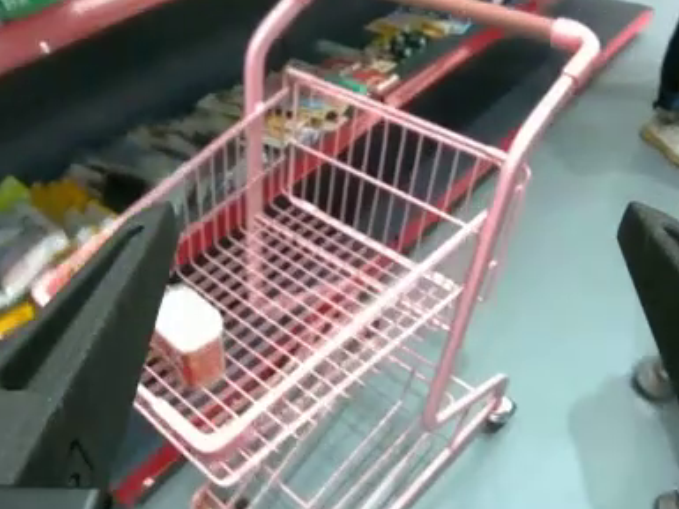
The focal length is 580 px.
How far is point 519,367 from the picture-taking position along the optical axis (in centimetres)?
136.3

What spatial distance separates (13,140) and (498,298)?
114.8 centimetres

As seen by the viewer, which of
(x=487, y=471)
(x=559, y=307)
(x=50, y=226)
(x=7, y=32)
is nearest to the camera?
(x=7, y=32)

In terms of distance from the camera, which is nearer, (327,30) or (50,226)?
(50,226)

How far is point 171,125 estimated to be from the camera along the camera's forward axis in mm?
1140

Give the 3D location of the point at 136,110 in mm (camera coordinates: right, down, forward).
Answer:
(-410, -293, 1168)

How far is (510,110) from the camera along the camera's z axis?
193.7 cm

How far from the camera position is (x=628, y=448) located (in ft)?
3.983

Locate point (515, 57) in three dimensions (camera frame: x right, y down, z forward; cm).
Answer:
(65.4, -73.0, 209.9)

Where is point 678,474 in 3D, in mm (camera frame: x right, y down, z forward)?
(699, 455, 1171)

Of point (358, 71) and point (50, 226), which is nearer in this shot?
point (50, 226)

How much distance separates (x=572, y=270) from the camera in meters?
1.559

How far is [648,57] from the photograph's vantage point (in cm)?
219.6

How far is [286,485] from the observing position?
1157mm

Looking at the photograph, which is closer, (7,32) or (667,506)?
(7,32)

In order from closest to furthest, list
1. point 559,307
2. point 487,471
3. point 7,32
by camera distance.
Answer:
point 7,32 → point 487,471 → point 559,307

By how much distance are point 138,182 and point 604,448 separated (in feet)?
3.557

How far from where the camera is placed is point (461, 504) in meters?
1.159

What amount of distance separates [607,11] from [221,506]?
243.0 centimetres

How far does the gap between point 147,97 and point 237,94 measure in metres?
0.182

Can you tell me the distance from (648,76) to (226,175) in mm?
1805

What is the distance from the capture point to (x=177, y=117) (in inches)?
49.31

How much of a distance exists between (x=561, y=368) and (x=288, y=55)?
3.249ft
